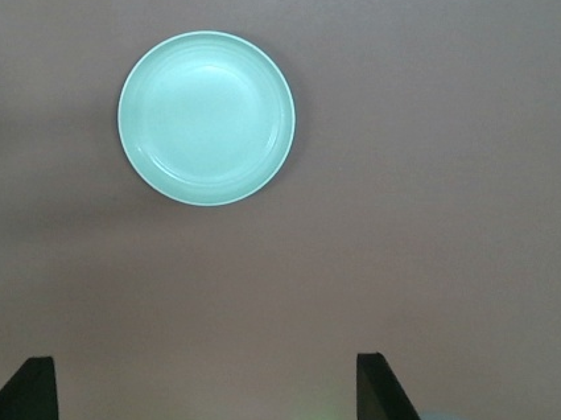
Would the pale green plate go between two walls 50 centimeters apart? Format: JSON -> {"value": true}
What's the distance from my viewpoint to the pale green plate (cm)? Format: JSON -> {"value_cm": 58.3}
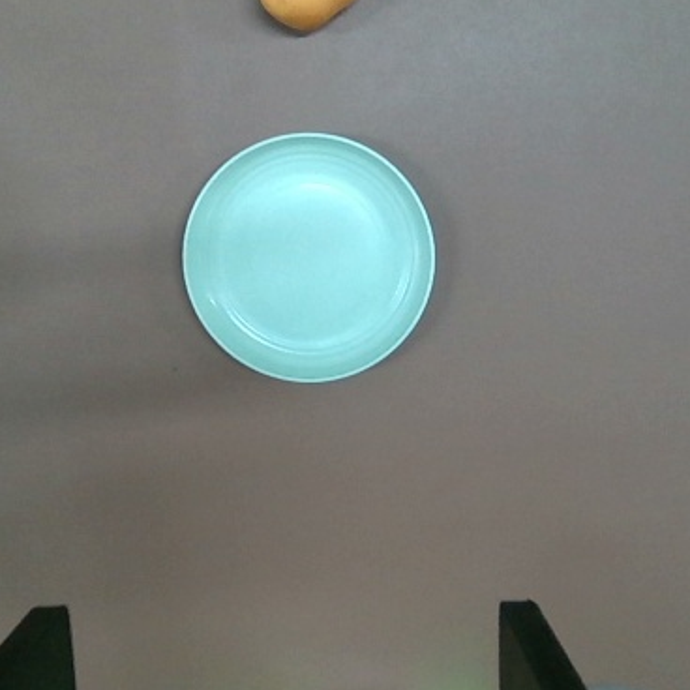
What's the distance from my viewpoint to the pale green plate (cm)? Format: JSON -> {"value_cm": 58.1}
